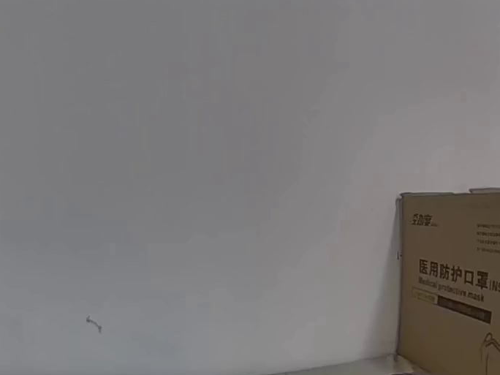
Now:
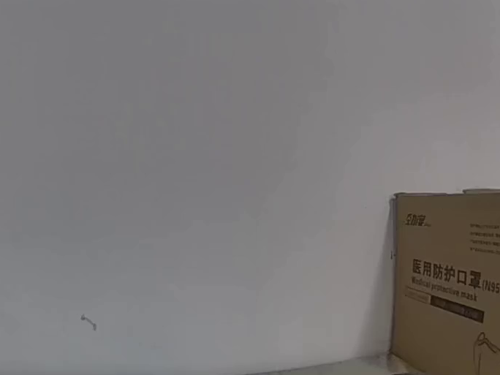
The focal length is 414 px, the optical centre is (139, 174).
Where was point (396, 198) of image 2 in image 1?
[402, 198]
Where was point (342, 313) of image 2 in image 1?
[348, 314]
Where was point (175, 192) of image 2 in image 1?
[180, 193]
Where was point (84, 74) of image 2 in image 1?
[88, 76]
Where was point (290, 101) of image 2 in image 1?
[295, 101]
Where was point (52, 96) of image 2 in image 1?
[56, 97]
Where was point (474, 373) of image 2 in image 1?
[481, 374]
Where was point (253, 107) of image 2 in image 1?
[257, 107]
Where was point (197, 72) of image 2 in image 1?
[201, 72]
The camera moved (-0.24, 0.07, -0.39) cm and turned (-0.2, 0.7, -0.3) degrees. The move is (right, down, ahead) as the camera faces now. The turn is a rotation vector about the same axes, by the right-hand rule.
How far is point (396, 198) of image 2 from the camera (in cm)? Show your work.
In image 1: (402, 198)
Lens distortion: too large to triangulate
Depth by eye ~ 111.9 cm
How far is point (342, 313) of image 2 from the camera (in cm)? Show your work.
In image 1: (348, 314)
Lens distortion: too large to triangulate
Depth by eye ~ 110.1 cm
